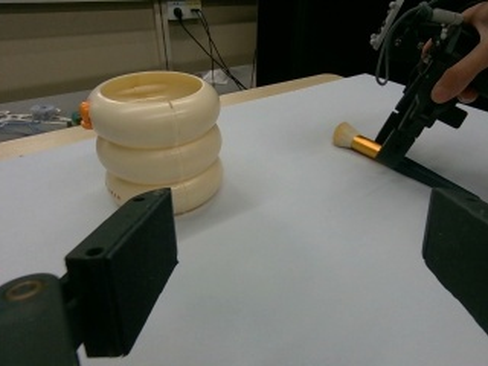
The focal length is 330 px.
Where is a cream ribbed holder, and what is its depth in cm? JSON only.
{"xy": [151, 110], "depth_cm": 22.5}
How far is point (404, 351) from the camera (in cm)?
18.8
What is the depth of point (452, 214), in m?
0.086
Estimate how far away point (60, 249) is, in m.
0.245
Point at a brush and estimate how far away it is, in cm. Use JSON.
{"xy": [346, 138], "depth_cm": 38.7}
